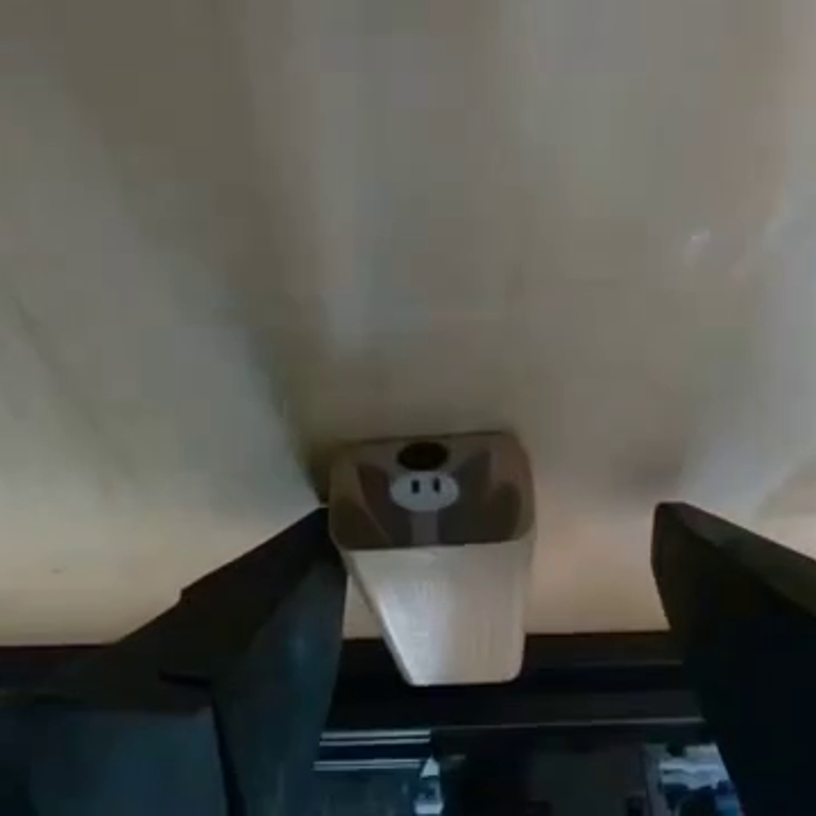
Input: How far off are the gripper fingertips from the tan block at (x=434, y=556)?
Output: 0.8 inches
